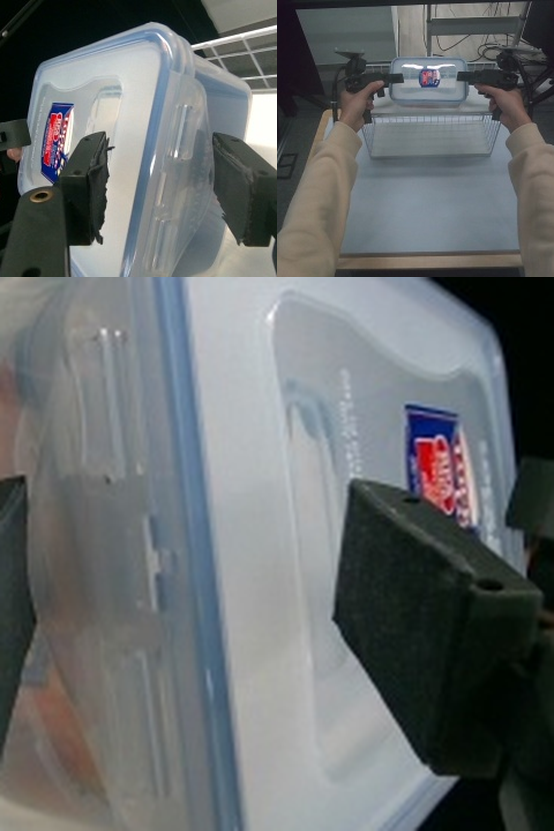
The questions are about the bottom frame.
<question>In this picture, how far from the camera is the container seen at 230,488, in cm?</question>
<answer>about 11.3cm</answer>
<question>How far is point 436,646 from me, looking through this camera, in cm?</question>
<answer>about 8.7cm</answer>
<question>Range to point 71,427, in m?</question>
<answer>about 0.111m</answer>
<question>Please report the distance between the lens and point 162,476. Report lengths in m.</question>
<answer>about 0.101m</answer>
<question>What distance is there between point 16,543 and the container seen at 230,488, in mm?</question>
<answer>about 37mm</answer>
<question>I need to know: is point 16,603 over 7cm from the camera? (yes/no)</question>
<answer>yes</answer>
